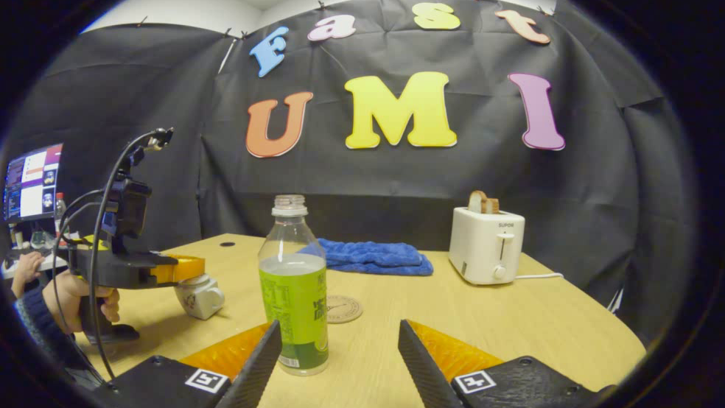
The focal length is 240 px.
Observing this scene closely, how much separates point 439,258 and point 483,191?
0.853ft

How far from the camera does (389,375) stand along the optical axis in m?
0.20

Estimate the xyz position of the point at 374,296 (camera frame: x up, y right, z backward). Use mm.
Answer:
(-197, 25, -415)

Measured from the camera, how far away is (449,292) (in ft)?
1.37

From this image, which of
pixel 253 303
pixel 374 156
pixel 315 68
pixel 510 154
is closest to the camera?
pixel 253 303

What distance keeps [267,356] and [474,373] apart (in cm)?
10.3

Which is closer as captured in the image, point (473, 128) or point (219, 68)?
point (473, 128)

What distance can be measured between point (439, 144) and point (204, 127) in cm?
122.5

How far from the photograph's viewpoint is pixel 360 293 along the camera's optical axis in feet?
1.41

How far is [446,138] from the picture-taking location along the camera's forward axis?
66.9 cm

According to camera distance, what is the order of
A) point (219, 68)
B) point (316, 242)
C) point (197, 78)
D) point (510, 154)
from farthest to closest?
point (219, 68), point (197, 78), point (510, 154), point (316, 242)

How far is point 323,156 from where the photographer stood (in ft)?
2.66

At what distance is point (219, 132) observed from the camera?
1.02 meters

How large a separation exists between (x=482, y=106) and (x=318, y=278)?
738mm

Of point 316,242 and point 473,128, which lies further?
point 473,128

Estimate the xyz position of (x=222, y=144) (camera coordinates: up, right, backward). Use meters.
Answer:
(0.355, -0.693, -1.002)

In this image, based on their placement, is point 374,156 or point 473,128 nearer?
point 473,128

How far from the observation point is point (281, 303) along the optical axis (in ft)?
0.57

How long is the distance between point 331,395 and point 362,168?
2.283 ft

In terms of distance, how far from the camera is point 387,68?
2.432 feet

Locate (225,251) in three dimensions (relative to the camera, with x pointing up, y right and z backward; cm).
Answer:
(-16.9, -44.3, -66.0)

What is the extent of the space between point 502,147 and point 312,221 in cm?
68.6

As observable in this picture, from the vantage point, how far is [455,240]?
22.78 inches
